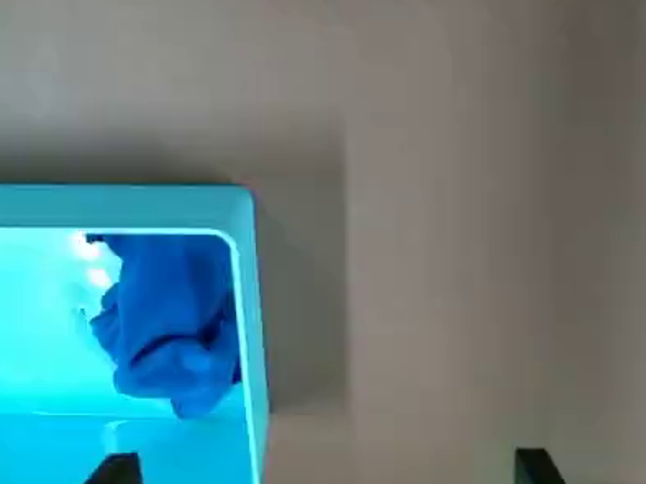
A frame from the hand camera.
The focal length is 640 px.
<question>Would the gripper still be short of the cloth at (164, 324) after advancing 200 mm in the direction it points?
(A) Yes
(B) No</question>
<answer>(A) Yes</answer>
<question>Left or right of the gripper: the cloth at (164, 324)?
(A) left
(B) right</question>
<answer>(A) left</answer>
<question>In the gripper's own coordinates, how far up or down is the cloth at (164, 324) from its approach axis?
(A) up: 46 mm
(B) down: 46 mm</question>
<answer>(B) down: 46 mm</answer>
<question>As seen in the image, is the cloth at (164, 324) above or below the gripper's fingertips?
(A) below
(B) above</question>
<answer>(B) above</answer>
